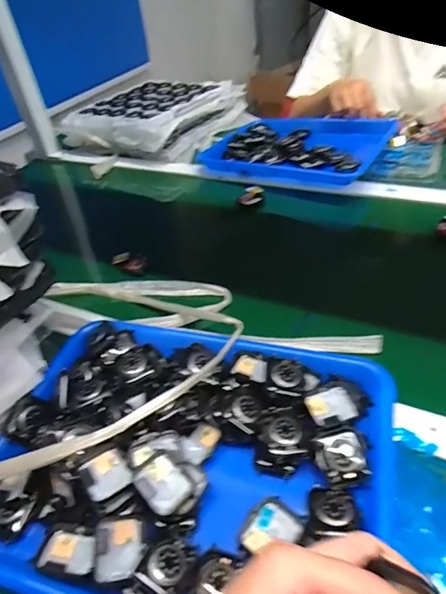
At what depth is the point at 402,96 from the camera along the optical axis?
3.090ft

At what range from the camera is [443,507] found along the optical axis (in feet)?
1.03

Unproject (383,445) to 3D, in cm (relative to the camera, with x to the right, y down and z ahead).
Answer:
(12.9, 11.9, 33.0)

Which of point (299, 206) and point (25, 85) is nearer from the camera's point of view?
point (299, 206)

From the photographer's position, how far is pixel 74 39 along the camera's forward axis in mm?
1421

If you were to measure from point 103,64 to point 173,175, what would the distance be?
1044 millimetres

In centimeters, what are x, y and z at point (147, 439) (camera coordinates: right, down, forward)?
(-6.5, 12.3, 35.6)

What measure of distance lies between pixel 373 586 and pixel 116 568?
7.39 inches

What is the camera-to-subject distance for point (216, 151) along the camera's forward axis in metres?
0.81

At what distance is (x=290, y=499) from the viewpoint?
326mm

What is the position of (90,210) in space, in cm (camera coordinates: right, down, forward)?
(-39.9, -26.1, 124.2)

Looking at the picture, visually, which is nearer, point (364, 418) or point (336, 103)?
point (364, 418)

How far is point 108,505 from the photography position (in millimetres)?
312

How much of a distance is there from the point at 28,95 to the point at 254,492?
2.802 feet

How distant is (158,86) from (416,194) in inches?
26.50

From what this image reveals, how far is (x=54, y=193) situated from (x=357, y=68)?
0.76 meters

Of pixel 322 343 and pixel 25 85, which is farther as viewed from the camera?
pixel 25 85

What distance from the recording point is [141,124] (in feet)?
2.67

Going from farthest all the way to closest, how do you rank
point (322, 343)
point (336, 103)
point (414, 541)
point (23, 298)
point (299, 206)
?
point (336, 103) > point (299, 206) > point (322, 343) > point (23, 298) > point (414, 541)

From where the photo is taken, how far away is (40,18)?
1235mm

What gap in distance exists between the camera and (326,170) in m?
0.70

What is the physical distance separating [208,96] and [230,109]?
0.208 feet

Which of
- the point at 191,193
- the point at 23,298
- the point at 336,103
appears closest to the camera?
the point at 23,298
